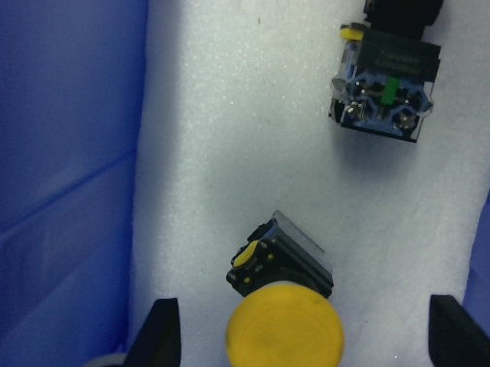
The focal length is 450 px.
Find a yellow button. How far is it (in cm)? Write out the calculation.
Pixel: (284, 338)
Endpoints: (226, 333), (343, 333)
Span in pixels = 343 - 226 = 117 px
True span: about 3.8 cm
Depth = focal length * true span / span in pixels = 450 * 3.8 / 117 = 14.6 cm
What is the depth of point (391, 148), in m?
0.212
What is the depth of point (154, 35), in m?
0.202
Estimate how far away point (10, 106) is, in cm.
11.3
